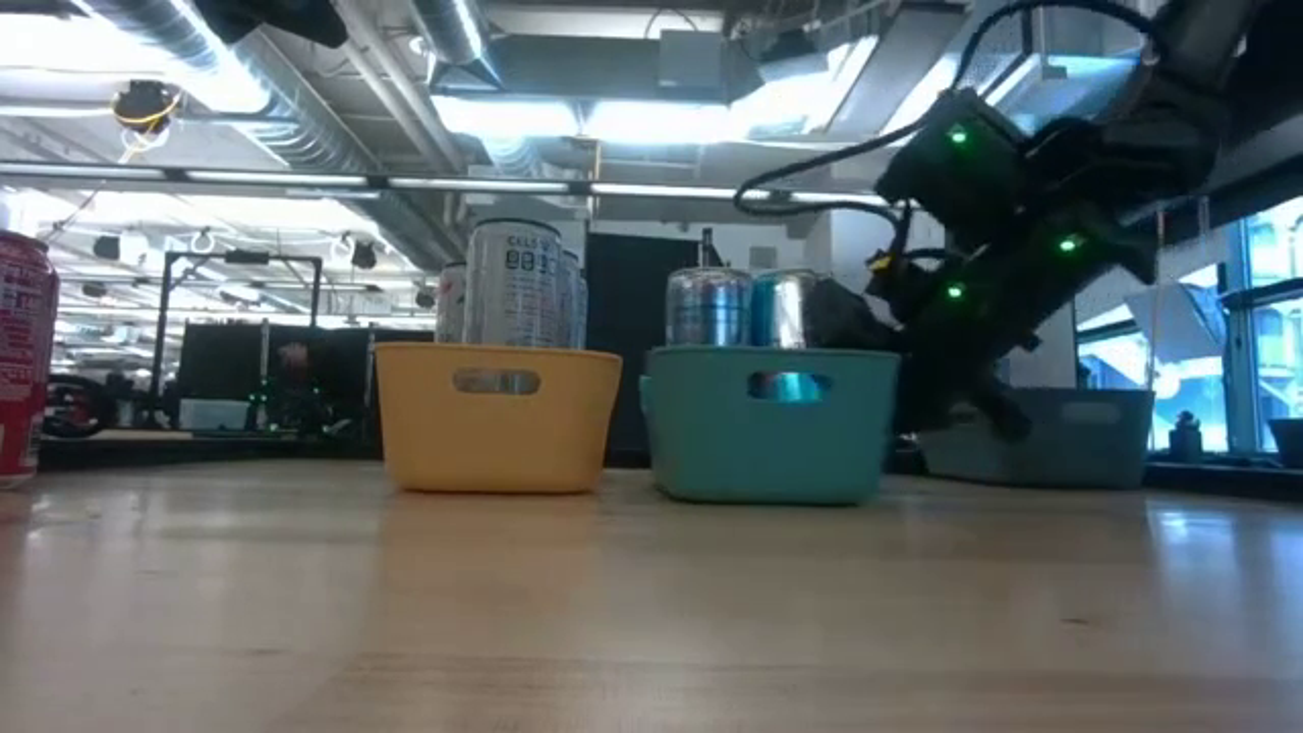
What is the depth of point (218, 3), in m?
0.356
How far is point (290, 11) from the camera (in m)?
0.327
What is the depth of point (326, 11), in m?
0.335
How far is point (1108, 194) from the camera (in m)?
0.374
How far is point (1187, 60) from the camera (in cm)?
37.3
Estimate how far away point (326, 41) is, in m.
0.342
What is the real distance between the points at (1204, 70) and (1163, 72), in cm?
2.8
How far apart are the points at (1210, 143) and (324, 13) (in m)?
0.468
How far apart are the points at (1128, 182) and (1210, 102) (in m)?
0.060
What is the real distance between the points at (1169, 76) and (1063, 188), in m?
0.073
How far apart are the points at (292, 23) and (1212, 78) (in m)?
0.498
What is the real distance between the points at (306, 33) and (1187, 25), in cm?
48.3
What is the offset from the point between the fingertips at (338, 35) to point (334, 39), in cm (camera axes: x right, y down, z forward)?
0.0, 0.4, -0.3
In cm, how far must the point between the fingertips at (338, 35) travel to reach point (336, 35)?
0.5
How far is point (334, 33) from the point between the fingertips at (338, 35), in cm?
0.6
